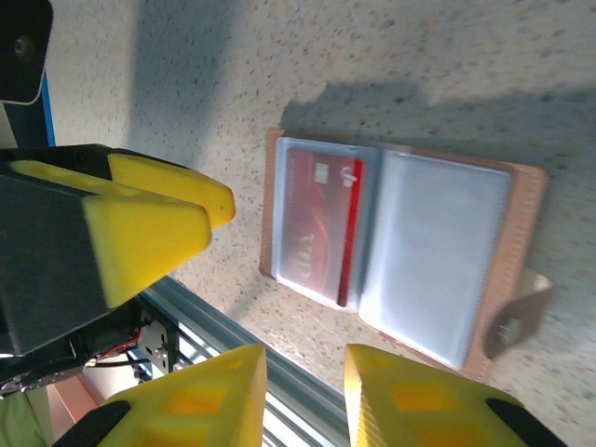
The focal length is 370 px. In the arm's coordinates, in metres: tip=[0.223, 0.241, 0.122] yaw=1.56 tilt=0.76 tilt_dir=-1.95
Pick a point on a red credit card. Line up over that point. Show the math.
Red credit card: at (321, 233)
Spot straight below the gripper: (447, 269)
Offset right in the image ≈ -0.072 m
Offset up in the image ≈ 0.006 m
Image right, in the arm's axes = (cos(yaw), sin(yaw)) = (cos(1.56), sin(1.56)) = (0.011, 1.000)
Image up, in the arm's axes = (-sin(yaw), cos(yaw)) = (-1.000, 0.011)
Move = offset right × image right + offset up × image up = -0.072 × (0.011, 1.000) + 0.006 × (-1.000, 0.011) = (-0.007, -0.072) m
Goal = tip + move = (0.223, 0.241) + (-0.007, -0.072) = (0.216, 0.169) m
Distance to move = √((-0.007)² + (-0.072)²) = 0.072 m
Lined up already (within 0.02 m)? 0.072 ≥ 0.02, so no
